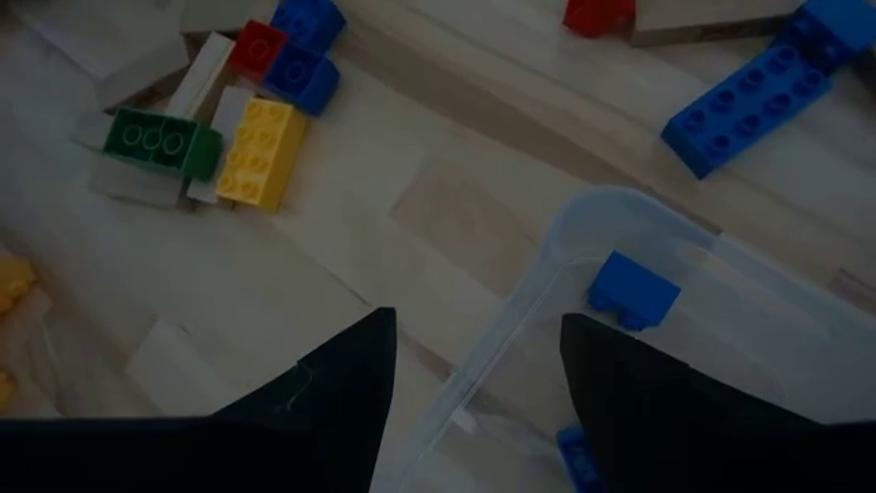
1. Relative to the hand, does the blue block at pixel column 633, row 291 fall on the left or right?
right
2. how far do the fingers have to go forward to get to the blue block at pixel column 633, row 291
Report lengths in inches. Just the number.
3.1
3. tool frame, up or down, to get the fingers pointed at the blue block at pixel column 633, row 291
down
